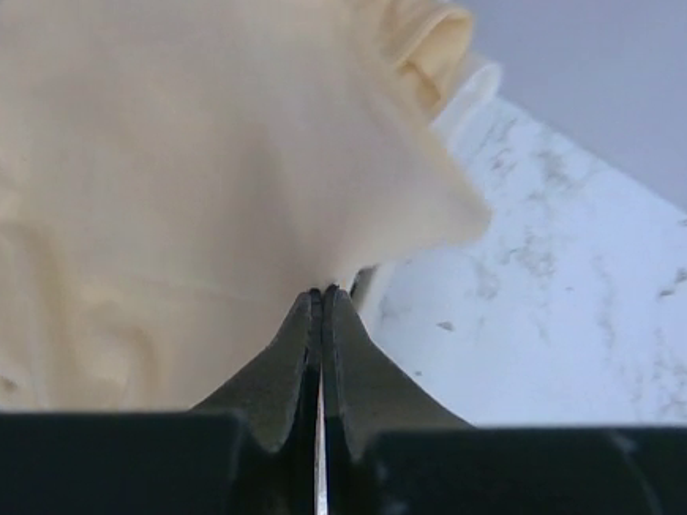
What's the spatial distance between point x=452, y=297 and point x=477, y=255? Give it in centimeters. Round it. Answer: They're about 4 centimeters apart.
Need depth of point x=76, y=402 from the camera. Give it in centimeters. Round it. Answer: About 23 centimeters.
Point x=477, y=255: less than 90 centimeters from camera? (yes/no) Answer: yes
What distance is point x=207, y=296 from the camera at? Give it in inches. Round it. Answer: Approximately 9 inches.
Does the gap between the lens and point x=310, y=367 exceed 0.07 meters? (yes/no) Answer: yes
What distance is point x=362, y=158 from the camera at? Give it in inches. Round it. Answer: Estimated at 8 inches.
